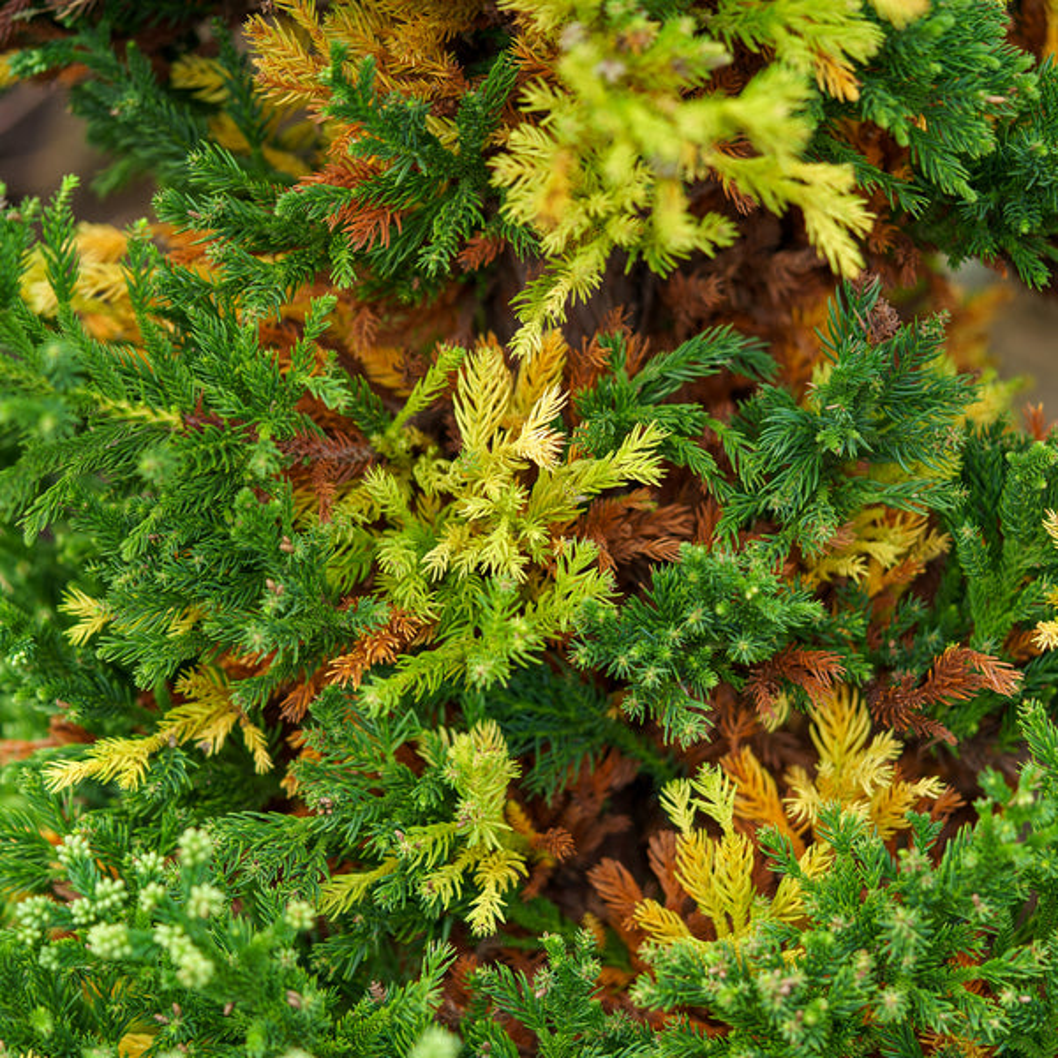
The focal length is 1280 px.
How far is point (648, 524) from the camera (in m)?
0.432
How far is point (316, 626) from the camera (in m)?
0.406
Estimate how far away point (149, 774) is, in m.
0.424
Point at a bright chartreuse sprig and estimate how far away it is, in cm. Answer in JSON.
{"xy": [484, 522], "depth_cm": 42.4}
